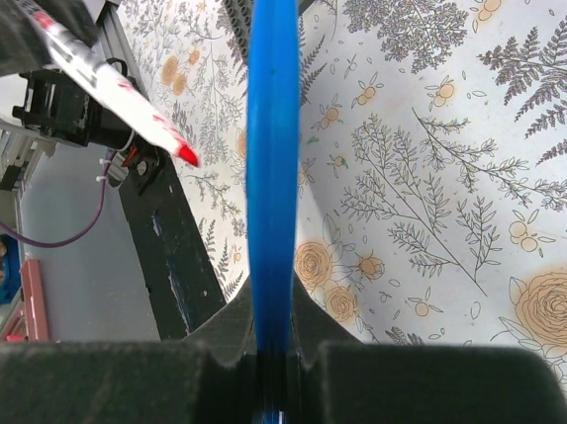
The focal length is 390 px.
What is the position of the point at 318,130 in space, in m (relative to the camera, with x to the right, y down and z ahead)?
(0.030, -0.070, 0.339)

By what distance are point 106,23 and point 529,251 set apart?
2.500 ft

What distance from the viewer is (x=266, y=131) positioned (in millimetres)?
60

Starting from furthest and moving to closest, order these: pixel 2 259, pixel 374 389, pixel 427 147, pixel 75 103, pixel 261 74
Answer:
pixel 2 259, pixel 75 103, pixel 427 147, pixel 261 74, pixel 374 389

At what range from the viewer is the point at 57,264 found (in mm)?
717

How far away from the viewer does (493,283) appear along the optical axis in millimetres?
231

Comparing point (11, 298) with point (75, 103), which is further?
point (11, 298)

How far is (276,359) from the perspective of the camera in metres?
0.08

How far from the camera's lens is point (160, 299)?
0.46 metres

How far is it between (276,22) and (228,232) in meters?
0.34

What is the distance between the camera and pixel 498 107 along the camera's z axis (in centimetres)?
24.4

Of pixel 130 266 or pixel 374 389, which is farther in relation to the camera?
pixel 130 266

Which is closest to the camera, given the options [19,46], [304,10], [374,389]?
[374,389]

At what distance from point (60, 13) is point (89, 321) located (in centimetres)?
57.9

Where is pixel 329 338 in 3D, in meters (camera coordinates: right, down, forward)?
(0.010, 0.027, 0.081)

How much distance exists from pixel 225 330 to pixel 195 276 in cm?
35.4

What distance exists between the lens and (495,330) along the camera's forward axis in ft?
0.74

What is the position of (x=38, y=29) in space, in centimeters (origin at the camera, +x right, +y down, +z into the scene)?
(-7.1, -5.3, 11.2)

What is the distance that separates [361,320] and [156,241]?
11.89 inches

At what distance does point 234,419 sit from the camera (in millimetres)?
54

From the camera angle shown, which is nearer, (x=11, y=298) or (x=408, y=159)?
(x=408, y=159)

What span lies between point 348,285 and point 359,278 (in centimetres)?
1.1

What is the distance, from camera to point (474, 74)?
0.26 meters
